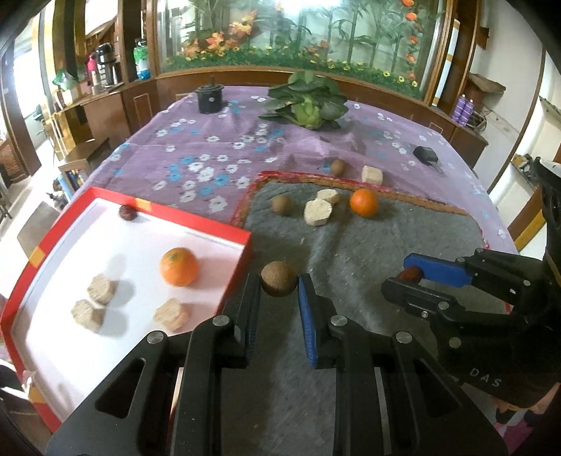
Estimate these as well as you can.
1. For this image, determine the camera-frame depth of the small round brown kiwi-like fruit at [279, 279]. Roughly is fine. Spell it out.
one hundred seventeen millimetres
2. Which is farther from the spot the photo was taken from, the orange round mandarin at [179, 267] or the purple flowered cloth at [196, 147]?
the purple flowered cloth
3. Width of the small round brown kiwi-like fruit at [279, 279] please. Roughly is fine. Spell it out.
twenty-one millimetres
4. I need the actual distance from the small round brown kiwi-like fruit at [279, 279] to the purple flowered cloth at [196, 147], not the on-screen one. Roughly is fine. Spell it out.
three hundred eleven millimetres
